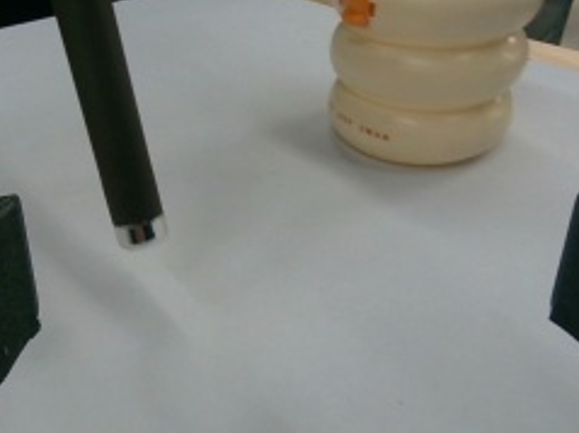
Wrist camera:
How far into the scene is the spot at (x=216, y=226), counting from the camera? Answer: About 25.4 cm.
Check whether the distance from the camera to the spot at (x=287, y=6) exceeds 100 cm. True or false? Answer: False.
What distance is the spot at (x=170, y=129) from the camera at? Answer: About 33.5 cm.
